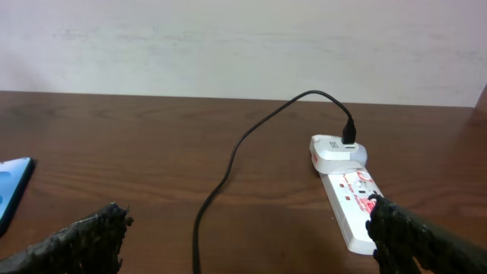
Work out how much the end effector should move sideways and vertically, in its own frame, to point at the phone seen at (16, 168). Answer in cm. left 32.9 / down 12.0
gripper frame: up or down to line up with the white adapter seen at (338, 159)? down
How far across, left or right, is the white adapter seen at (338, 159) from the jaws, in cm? right 12.9
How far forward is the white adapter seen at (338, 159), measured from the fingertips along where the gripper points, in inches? 8.5
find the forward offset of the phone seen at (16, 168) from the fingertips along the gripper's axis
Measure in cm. 23.0
